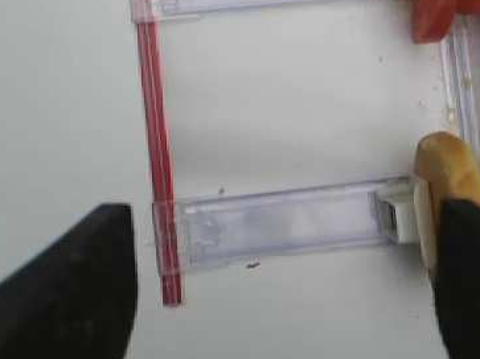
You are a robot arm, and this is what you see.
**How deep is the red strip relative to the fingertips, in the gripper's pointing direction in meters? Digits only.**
0.227

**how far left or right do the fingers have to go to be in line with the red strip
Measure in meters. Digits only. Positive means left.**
0.069

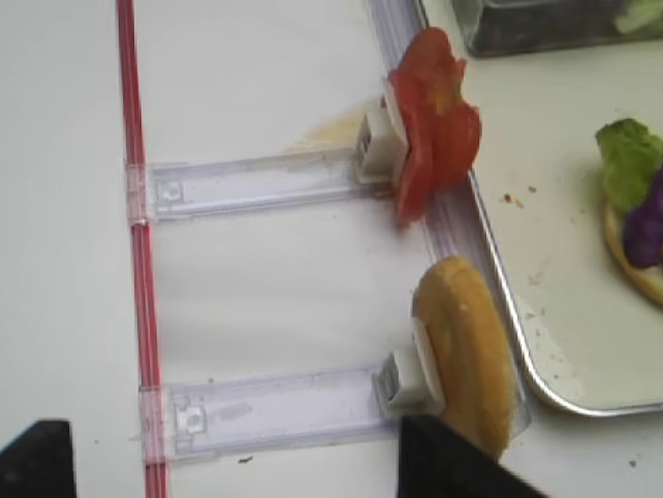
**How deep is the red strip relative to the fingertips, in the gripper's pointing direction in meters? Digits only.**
0.282

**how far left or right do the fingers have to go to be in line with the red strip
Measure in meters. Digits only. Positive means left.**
0.050

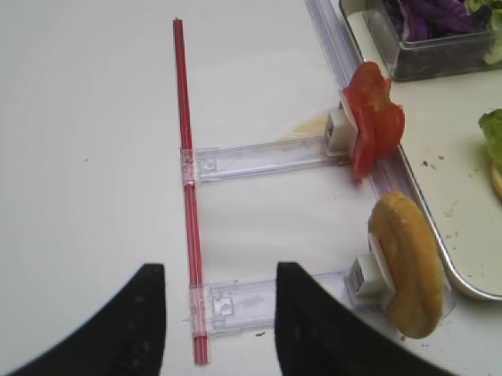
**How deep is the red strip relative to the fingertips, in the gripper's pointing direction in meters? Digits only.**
0.225

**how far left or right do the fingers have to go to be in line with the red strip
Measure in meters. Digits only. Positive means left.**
0.018

